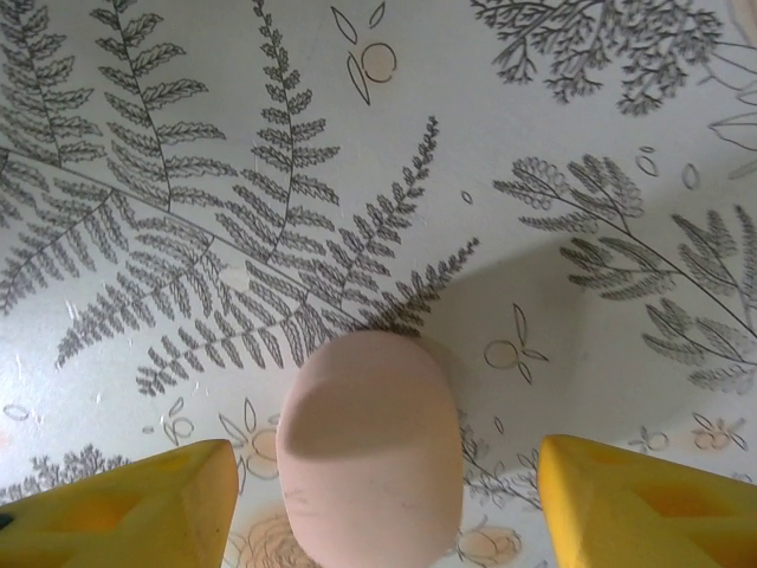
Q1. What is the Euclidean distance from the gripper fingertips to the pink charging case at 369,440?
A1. 0.5 centimetres.

